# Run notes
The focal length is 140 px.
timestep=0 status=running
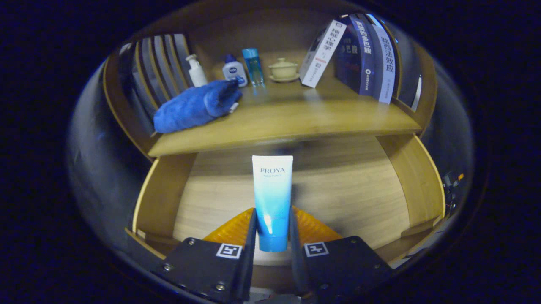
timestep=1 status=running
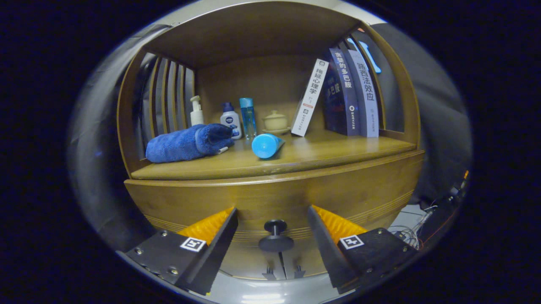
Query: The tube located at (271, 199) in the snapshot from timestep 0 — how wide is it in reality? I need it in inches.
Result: 1.3 inches
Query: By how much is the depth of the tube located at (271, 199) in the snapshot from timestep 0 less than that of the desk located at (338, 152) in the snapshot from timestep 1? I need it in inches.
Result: 1.9 inches
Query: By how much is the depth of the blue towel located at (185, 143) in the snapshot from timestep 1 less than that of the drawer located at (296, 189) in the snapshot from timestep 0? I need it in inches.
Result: 1.6 inches
